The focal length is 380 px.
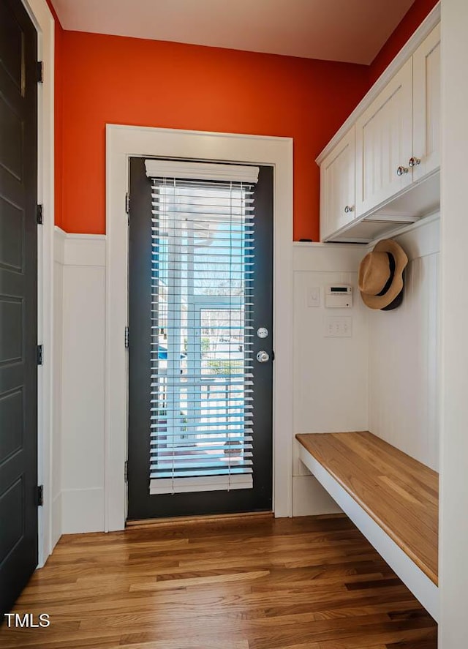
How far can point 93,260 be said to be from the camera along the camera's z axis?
2.22 meters

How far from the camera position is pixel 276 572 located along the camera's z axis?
184cm

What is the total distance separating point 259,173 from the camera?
238 centimetres

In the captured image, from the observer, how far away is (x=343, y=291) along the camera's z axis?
2453 millimetres

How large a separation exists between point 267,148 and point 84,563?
2.50m

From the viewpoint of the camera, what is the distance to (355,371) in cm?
248

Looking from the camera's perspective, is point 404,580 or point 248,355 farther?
point 248,355

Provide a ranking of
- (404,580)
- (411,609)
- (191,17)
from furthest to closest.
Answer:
(191,17) > (411,609) > (404,580)

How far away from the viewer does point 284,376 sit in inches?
94.0

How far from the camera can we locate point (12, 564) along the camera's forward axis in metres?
1.61

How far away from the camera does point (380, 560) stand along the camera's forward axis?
1937 mm

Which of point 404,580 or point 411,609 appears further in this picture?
point 411,609

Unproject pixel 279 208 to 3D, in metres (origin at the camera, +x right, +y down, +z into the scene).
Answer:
(0.28, -0.72, 2.38)

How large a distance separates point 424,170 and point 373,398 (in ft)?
4.81

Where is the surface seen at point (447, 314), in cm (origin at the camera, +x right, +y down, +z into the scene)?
(59, -3, 105)

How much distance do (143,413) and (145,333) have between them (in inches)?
18.6

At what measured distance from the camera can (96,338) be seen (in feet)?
7.32

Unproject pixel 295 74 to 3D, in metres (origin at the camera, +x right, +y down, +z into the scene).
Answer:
(0.39, -1.58, 2.45)

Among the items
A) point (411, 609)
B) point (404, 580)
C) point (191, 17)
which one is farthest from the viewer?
point (191, 17)

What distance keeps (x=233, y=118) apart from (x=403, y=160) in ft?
4.12

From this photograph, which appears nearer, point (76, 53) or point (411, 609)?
point (411, 609)

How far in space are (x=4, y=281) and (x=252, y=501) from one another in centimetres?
184

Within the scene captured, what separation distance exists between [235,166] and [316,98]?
0.72m
